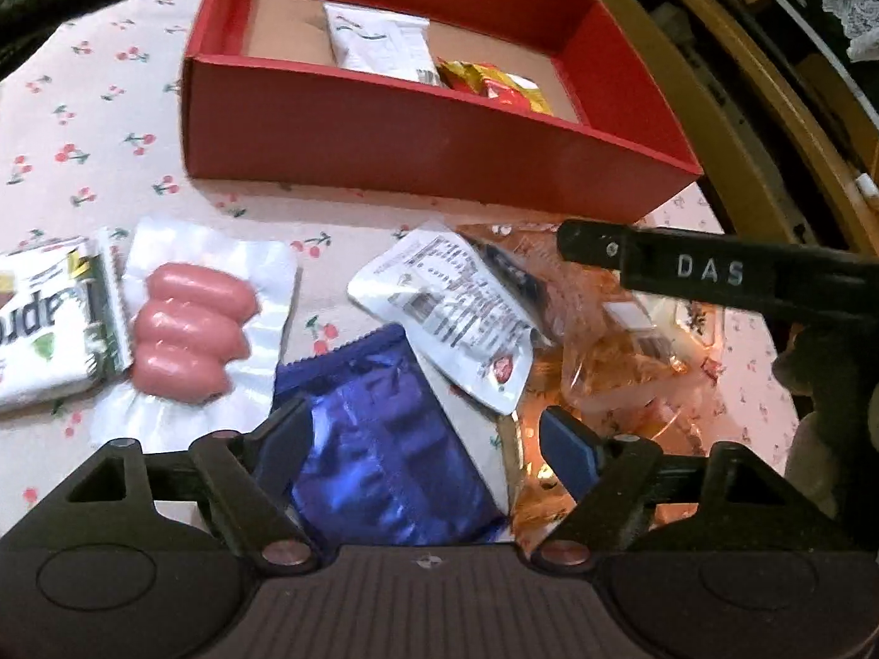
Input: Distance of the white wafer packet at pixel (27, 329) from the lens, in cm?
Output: 12.2
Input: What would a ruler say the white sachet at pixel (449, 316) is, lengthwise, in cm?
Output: 8.6
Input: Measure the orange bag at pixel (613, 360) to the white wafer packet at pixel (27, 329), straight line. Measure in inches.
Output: 9.8
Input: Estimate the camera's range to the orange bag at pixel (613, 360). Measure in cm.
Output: 21.3
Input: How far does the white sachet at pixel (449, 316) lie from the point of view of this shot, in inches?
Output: 8.1
